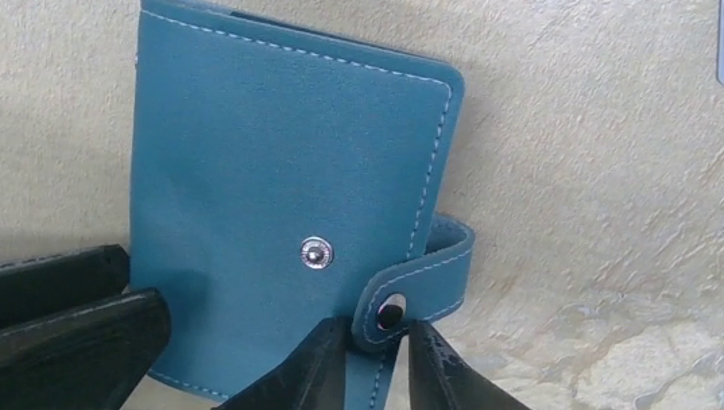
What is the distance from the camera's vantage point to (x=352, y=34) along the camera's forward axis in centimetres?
14.7

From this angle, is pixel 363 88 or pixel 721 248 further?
pixel 721 248

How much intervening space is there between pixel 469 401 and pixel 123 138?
119 mm

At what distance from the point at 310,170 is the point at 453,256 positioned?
0.133 ft

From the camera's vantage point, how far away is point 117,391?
0.138 metres

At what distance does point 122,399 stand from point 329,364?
62mm

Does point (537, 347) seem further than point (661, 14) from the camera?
Yes

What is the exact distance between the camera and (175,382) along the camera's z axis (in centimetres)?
16.3

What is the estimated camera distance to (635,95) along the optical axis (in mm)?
147

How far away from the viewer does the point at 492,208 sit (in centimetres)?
16.0

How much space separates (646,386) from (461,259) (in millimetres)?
84

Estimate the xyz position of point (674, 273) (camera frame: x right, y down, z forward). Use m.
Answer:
(0.090, 0.020, 0.163)

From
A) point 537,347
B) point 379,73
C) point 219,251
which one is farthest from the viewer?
point 537,347

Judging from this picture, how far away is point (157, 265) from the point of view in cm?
15.3

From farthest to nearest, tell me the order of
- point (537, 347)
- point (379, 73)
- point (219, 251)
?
point (537, 347) > point (219, 251) > point (379, 73)

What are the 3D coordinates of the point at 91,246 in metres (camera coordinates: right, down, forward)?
(-0.079, 0.012, 0.174)

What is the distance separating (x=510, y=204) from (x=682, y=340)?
71 mm

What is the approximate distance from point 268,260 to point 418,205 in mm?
40

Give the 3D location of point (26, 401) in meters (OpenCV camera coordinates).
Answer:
(-0.070, 0.041, 0.122)

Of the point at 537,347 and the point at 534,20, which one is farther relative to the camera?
the point at 537,347

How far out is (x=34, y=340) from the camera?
12.2 cm

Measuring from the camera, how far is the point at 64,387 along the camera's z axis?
0.419ft

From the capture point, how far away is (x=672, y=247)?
161 millimetres
